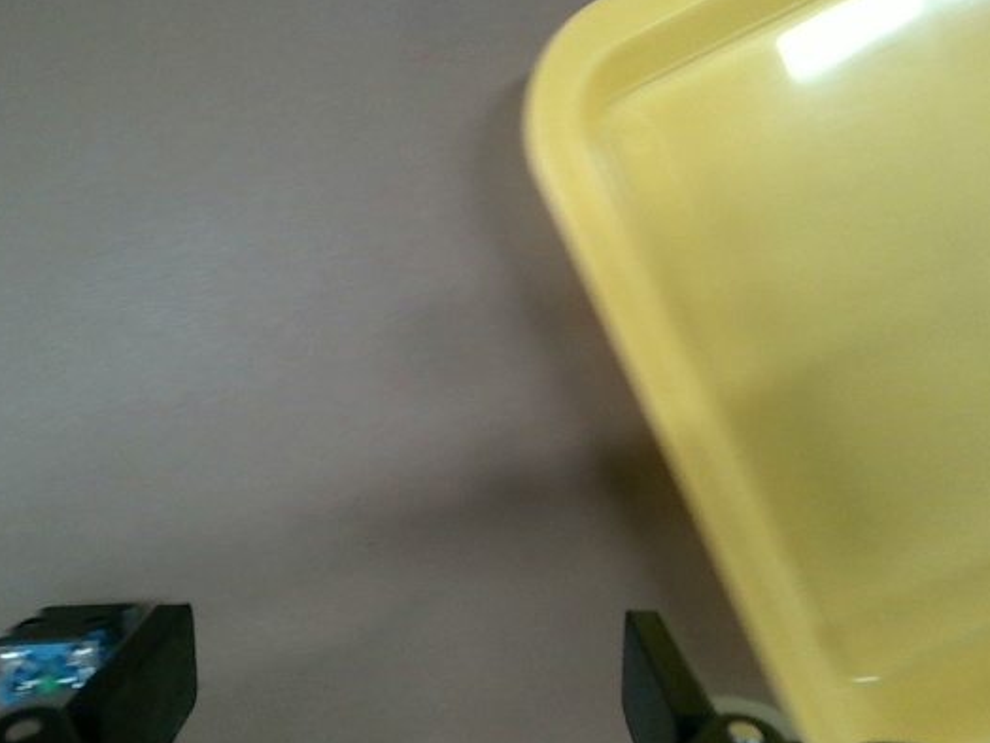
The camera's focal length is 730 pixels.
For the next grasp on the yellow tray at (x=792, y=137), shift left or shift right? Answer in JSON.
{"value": "right"}

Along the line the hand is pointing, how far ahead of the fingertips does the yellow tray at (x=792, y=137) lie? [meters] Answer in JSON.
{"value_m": 0.085}

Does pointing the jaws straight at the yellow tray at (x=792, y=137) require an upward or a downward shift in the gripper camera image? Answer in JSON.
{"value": "up"}

